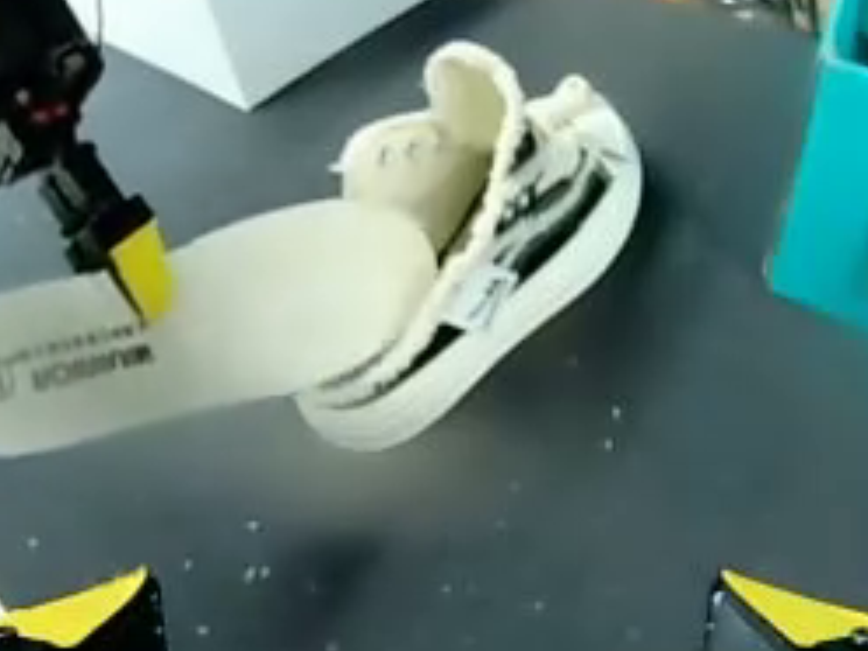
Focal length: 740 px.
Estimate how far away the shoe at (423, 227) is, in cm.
38.0
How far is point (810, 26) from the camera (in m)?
1.567
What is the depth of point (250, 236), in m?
0.321
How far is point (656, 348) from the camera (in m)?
0.380
